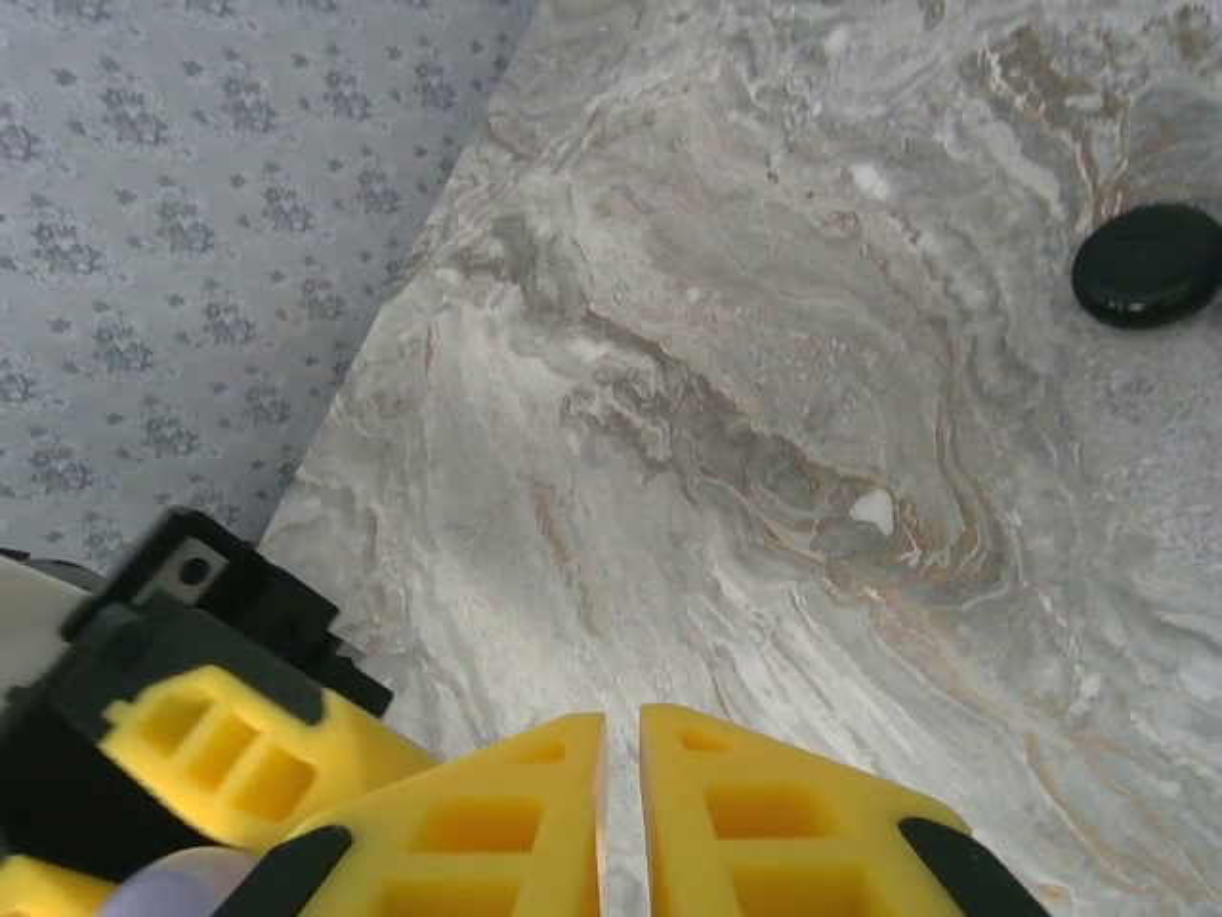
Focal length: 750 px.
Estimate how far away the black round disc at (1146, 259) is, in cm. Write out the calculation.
Physical span: about 4.7 cm
Edges: (1146, 207), (1146, 327)
Apparent span = 327 - 207 = 120 px
Distance = focal length * physical span / apparent span = 750 * 4.7 / 120 = 29.4 cm
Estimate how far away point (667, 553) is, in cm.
39.7
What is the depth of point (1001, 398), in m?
0.311
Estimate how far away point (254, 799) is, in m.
0.114
